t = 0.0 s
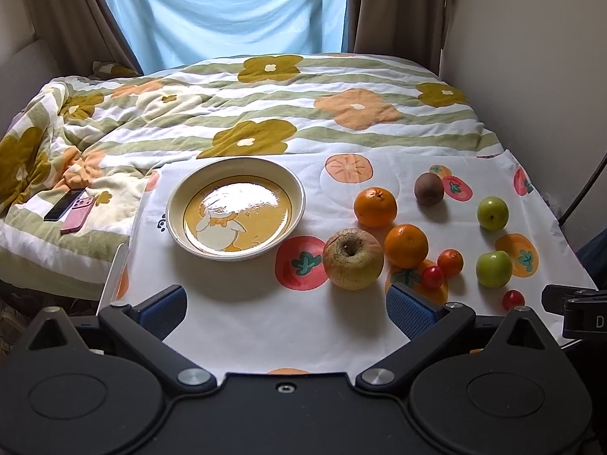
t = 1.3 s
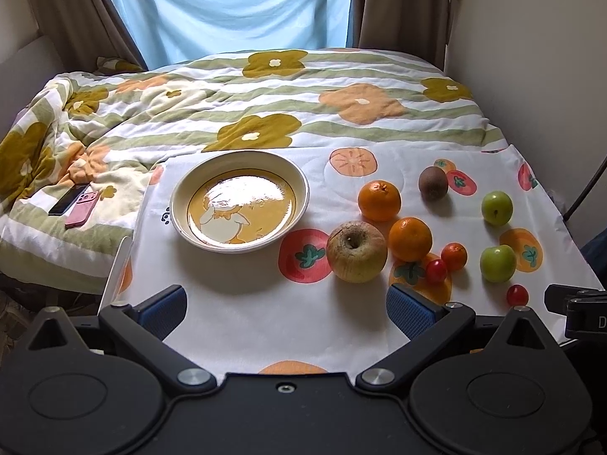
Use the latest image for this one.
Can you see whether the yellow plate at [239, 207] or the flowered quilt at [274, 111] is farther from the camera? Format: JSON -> {"value": "flowered quilt"}
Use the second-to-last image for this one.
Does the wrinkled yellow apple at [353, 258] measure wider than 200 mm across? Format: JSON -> {"value": false}
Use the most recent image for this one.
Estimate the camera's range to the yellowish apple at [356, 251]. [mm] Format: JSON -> {"value_mm": 341}
